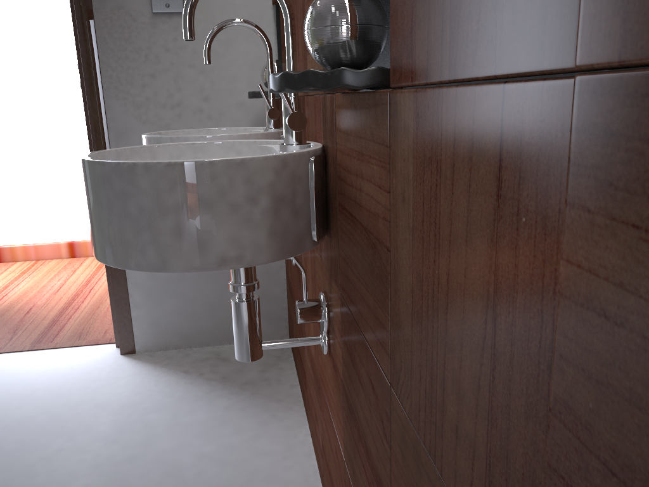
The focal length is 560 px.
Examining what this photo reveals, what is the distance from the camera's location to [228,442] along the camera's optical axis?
1615 mm

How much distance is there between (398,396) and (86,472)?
1240mm

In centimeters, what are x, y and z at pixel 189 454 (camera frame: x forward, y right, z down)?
(157, -38, 59)

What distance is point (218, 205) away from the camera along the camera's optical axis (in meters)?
0.82

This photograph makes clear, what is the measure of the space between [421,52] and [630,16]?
253 millimetres

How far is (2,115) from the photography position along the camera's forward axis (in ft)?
11.1

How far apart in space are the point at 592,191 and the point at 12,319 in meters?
2.86

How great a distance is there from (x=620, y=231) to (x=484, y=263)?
0.14 meters

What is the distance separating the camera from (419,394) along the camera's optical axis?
0.52 meters

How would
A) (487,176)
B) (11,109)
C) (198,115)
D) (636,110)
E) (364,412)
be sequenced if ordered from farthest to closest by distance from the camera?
1. (11,109)
2. (198,115)
3. (364,412)
4. (487,176)
5. (636,110)

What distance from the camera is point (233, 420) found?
5.66 feet

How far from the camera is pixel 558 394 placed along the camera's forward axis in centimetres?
27

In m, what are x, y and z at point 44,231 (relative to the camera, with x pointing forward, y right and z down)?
(3.57, -1.78, -0.07)

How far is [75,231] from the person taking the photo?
360cm

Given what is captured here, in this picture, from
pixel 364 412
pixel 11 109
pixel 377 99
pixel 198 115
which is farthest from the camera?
pixel 11 109

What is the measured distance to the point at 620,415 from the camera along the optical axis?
0.22m

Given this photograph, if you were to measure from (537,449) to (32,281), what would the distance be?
3351mm

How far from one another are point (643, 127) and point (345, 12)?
0.49m

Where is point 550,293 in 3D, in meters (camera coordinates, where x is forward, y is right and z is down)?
(0.28, 0.11, 0.02)

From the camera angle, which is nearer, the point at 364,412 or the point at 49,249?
the point at 364,412

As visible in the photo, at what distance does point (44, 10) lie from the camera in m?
3.27

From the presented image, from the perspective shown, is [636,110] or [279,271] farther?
[279,271]
